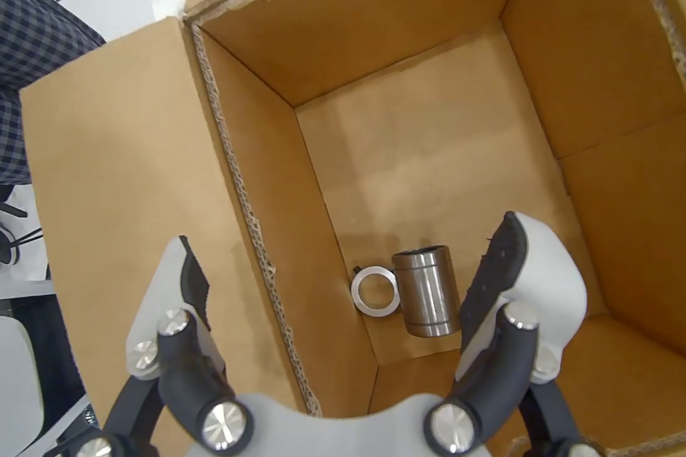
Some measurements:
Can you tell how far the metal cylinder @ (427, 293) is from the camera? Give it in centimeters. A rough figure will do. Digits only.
24

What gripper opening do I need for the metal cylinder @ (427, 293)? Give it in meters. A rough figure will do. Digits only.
0.05

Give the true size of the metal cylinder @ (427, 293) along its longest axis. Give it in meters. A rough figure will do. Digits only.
0.07

